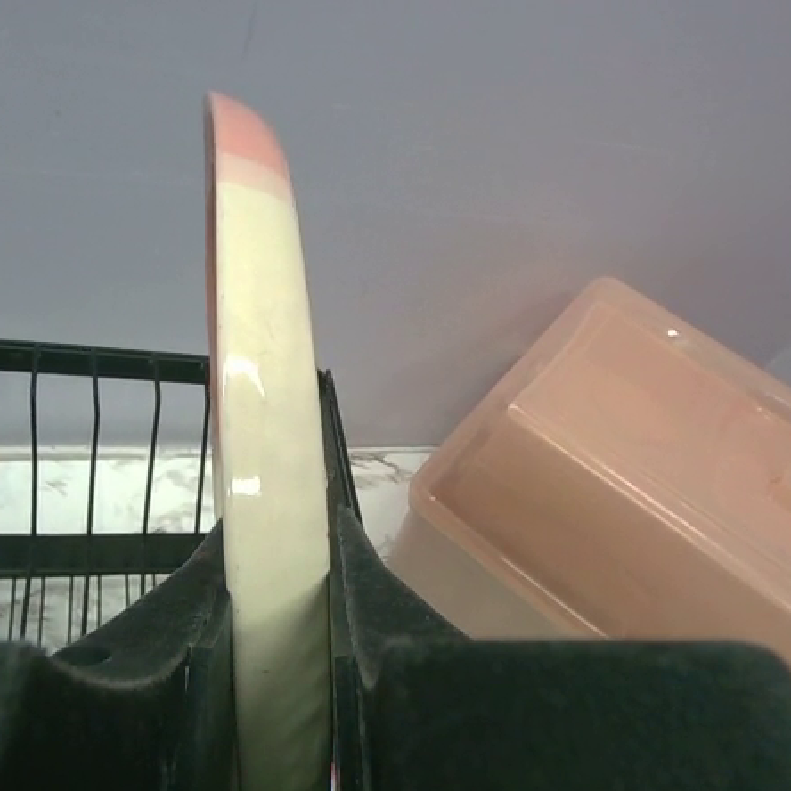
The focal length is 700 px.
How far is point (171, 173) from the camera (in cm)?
39.5
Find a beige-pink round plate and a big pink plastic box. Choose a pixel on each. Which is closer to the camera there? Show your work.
Beige-pink round plate: pixel (257, 446), depth ≈ 9.7 cm
Big pink plastic box: pixel (676, 499), depth ≈ 37.8 cm
Comparison: 9.7 < 37.8
Closer: beige-pink round plate
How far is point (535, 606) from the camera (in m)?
0.435
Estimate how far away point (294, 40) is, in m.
0.350
